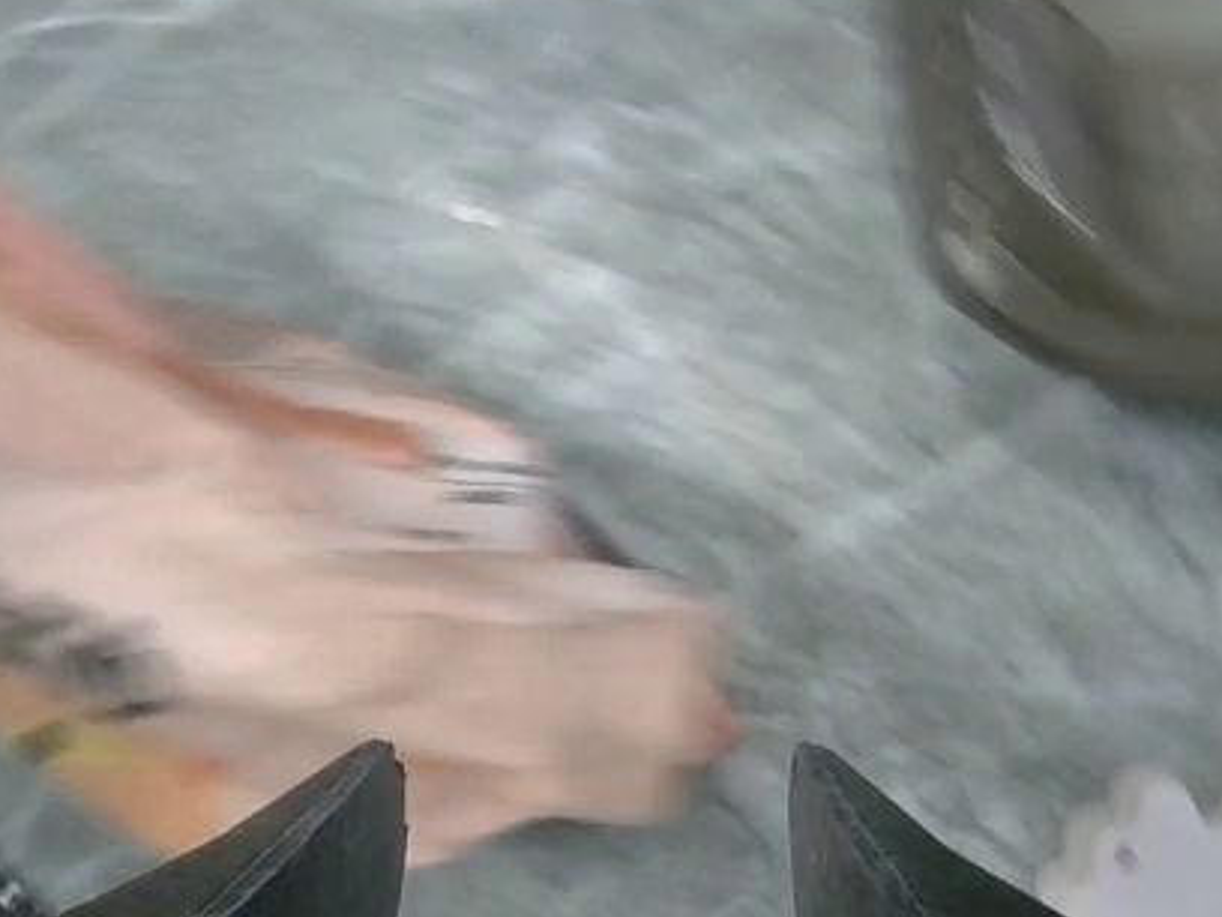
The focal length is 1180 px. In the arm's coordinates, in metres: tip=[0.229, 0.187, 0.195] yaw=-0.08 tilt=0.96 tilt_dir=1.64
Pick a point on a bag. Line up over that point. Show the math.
Bag: pixel (181, 546)
Where the gripper would land: (631, 761)
Gap right in the picture ~ -0.070 m
Gap up in the picture ~ 0.033 m
Picture right, in the arm's axes = (cos(yaw), sin(yaw)) = (cos(-0.08), sin(-0.08)) = (0.997, -0.080)
Picture up, in the arm's axes = (-sin(yaw), cos(yaw)) = (0.080, 0.997)
Move = gap right * picture right + gap up * picture up = -0.070 * (0.997, -0.080) + 0.033 * (0.080, 0.997) = (-0.067, 0.039) m
Goal = tip + move = (0.229, 0.187) + (-0.067, 0.039) = (0.162, 0.226) m
Distance to move = sqrt((-0.067)**2 + 0.039**2) = 0.078 m
Already lined up (within 0.02 m)? 0.078 >= 0.02, so no
